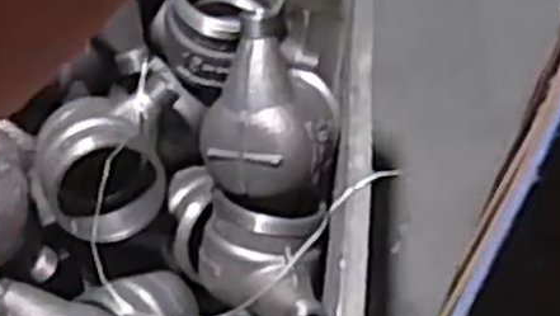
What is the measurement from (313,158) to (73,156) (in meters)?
0.158

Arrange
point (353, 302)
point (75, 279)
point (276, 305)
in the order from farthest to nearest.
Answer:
point (75, 279) > point (276, 305) > point (353, 302)

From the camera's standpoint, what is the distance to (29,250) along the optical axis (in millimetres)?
669

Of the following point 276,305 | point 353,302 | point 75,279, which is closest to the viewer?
point 353,302

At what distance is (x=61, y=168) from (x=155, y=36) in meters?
0.129

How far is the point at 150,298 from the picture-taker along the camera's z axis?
71.6 cm

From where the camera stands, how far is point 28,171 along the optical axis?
2.256 feet

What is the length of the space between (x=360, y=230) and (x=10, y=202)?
0.223 metres

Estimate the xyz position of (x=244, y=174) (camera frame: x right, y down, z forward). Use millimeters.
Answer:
(-24, 11, 667)

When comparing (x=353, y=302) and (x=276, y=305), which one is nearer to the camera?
(x=353, y=302)

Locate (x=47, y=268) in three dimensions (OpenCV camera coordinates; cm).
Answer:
(-15.9, 7.6, 67.7)

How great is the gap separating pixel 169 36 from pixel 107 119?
0.272 ft

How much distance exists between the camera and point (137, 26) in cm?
70.2

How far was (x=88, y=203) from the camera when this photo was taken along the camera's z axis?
661 mm

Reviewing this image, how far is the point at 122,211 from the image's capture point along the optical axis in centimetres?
68.1

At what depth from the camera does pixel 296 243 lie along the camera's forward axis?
0.678m

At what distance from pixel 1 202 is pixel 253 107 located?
0.173 metres

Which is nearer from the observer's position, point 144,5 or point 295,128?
point 295,128

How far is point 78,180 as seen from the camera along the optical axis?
661mm

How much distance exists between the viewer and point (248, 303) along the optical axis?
67.9cm

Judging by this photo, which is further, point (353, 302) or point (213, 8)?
point (213, 8)

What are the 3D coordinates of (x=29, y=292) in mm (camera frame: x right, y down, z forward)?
(-169, 91, 667)

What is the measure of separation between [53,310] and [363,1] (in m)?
0.310
